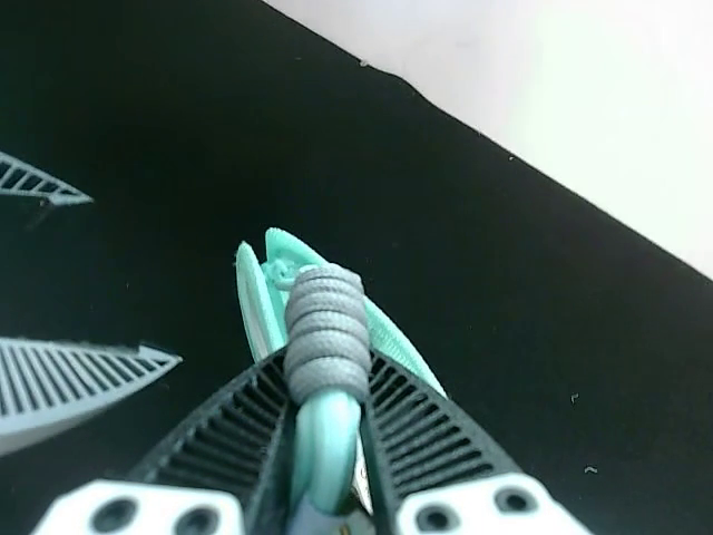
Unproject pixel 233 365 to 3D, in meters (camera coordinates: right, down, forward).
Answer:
(-0.091, 0.078, 0.381)

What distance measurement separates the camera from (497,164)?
1.626 ft

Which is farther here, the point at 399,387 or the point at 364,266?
the point at 364,266

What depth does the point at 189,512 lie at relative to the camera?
73 mm

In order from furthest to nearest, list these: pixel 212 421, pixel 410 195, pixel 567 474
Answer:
1. pixel 410 195
2. pixel 567 474
3. pixel 212 421

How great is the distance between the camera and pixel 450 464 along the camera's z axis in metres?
0.09

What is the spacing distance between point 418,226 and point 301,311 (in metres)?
0.35

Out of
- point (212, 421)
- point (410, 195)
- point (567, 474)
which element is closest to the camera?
point (212, 421)

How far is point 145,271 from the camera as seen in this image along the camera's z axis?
41.5 centimetres

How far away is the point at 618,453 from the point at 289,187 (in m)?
0.34

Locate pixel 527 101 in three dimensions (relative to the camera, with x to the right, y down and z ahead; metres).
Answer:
(0.150, -0.138, 0.440)

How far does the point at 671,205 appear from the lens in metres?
0.42

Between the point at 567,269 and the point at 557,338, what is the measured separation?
0.07 meters

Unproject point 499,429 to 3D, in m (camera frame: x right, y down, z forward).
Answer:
(0.107, 0.123, 0.373)

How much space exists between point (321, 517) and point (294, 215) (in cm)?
37.1

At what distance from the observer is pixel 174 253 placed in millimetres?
427

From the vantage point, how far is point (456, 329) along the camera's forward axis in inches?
16.19

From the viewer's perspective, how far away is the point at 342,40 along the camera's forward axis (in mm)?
522

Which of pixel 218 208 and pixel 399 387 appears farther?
pixel 218 208

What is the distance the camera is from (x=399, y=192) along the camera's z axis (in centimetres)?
47.5

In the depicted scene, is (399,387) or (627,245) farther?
(627,245)

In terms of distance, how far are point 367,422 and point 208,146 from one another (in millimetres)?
433

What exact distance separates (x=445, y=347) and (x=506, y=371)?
1.97 inches
